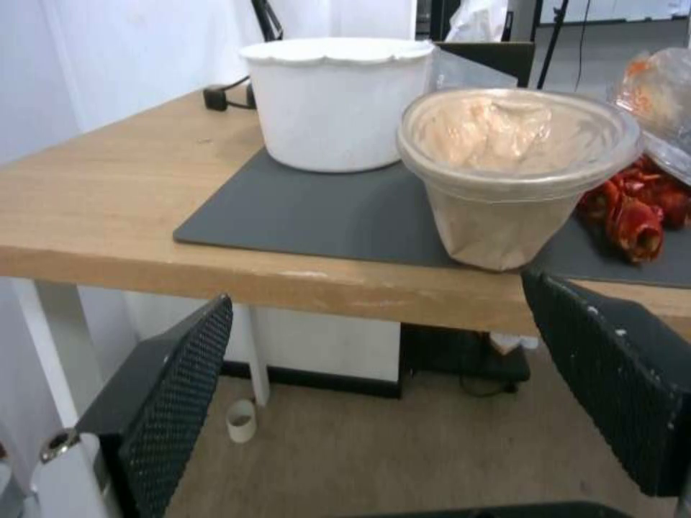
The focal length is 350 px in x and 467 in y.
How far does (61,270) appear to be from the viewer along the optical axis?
294 millimetres

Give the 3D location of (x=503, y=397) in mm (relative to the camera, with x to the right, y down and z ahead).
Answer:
(525, 337, 1154)

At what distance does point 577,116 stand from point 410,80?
0.516 ft

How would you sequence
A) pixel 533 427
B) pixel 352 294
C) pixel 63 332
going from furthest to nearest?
pixel 533 427 > pixel 63 332 > pixel 352 294

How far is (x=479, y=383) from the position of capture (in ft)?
3.923

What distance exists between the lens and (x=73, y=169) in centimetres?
43.1

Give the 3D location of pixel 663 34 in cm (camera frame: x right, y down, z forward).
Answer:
(205.0, -110.2, 223.8)

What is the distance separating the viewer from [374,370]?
115.0 cm

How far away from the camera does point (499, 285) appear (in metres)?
0.234

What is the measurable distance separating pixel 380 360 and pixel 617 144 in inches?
38.09

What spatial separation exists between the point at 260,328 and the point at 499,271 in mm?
1007

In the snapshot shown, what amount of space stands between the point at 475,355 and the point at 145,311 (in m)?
1.130

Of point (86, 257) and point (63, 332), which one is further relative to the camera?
point (63, 332)

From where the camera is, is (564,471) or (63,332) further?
(564,471)

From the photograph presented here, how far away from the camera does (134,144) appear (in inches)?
19.63

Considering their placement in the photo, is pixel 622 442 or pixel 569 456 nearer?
pixel 622 442

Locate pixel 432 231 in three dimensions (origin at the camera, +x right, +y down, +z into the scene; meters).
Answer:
(0.072, -0.019, 0.290)

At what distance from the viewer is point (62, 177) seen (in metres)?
0.411

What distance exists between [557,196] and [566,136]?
136 mm

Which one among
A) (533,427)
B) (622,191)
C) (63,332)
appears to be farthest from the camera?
(533,427)

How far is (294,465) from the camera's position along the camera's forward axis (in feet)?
3.260

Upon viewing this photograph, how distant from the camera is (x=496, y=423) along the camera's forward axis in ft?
3.542

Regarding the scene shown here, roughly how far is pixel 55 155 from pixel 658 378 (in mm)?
624
